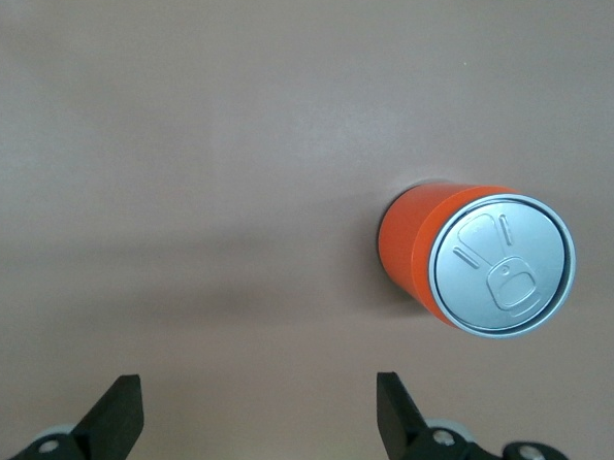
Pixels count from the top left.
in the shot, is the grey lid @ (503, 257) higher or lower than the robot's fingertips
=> higher
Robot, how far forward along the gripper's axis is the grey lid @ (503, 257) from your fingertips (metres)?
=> ~0.275 metres
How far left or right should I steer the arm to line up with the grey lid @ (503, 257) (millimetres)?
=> right 253 millimetres
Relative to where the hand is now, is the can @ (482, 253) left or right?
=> right
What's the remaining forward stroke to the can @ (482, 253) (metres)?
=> ~0.276 metres
